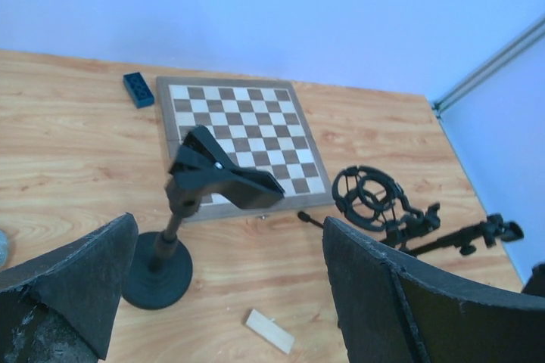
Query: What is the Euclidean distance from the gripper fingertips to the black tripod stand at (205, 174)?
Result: The gap is 0.064 m.
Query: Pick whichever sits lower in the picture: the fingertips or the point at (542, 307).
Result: The point at (542, 307) is lower in the picture.
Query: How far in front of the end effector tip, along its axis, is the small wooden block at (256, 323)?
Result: 0.059 m or so.
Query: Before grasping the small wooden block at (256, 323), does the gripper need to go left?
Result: nope
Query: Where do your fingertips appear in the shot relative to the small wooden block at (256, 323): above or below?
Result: In the shot, the fingertips are above the small wooden block at (256, 323).
